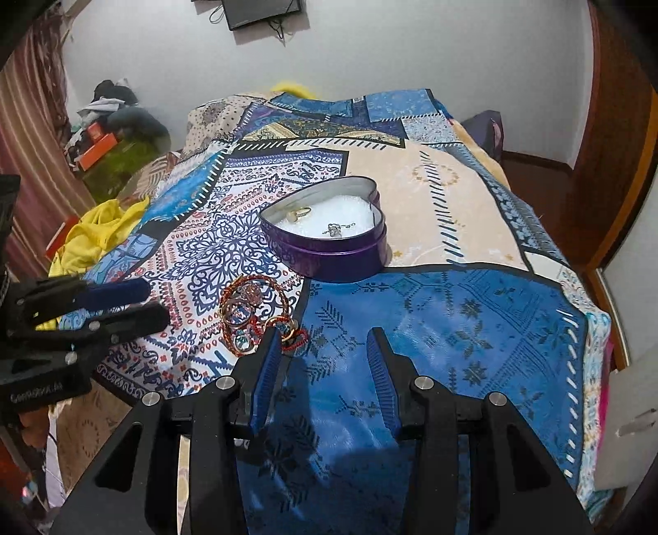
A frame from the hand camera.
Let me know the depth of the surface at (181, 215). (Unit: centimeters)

26.1

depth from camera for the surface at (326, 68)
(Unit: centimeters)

103.8

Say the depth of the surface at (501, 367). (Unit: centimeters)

10.1

